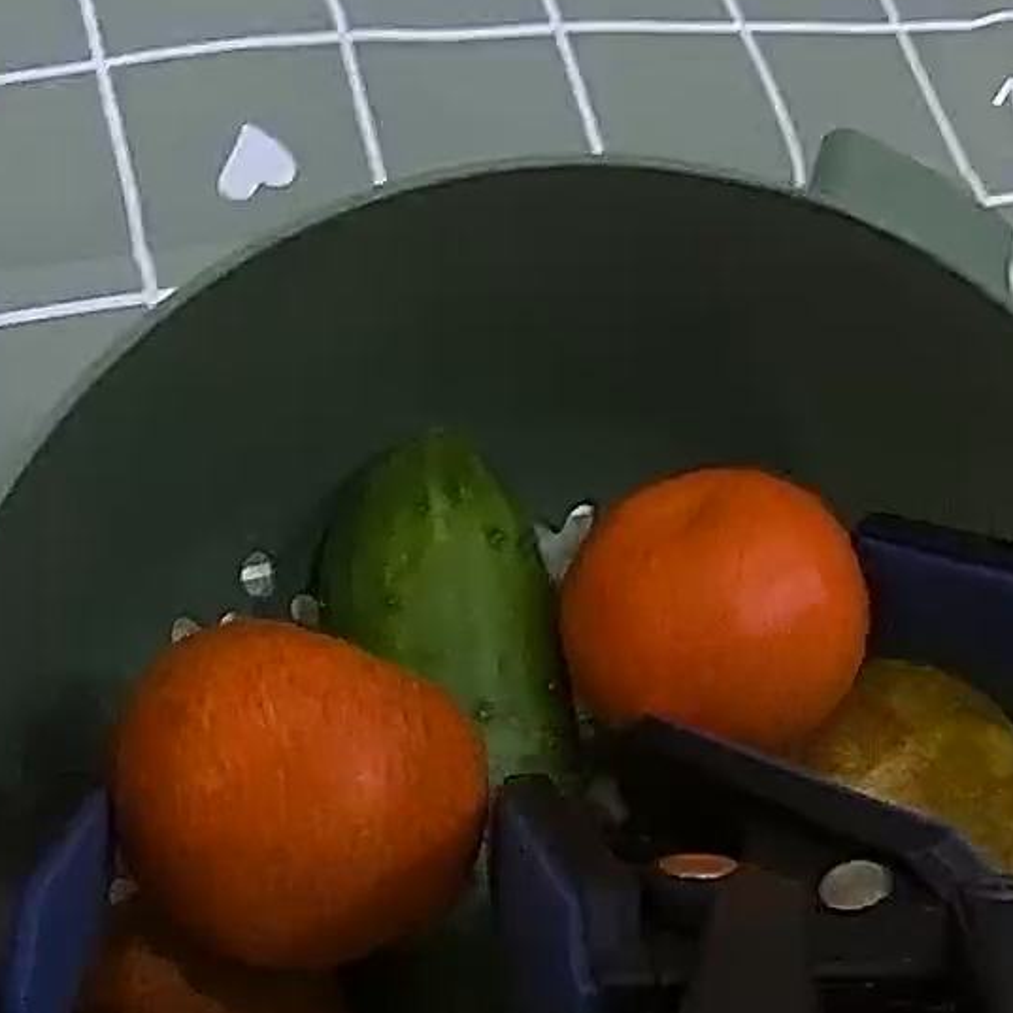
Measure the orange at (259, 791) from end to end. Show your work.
Physical size: about 4.0 cm
Endpoints: (113, 751), (471, 849)
Size in pixels = sqrt((471 - 113)^2 + (849 - 751)^2) = 371 px
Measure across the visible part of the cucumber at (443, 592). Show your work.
Physical size: about 4.9 cm
Endpoints: (353, 479), (574, 755)
Size in pixels = sqrt((574 - 353)^2 + (755 - 479)^2) = 354 px
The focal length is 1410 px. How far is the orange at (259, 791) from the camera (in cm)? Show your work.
Depth = focal length * physical size / size in pixels = 1410 * 4.0 / 371 = 15.2 cm
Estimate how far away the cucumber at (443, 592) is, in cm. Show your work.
Depth = focal length * physical size / size in pixels = 1410 * 4.9 / 354 = 19.5 cm
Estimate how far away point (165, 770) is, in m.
0.15
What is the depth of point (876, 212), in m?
0.18
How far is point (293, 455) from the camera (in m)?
0.19
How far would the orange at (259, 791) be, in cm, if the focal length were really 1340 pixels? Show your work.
Depth = focal length * physical size / size in pixels = 1340 * 4.0 / 371 = 14.4 cm
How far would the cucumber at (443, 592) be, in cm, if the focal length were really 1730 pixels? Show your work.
Depth = focal length * physical size / size in pixels = 1730 * 4.9 / 354 = 23.9 cm
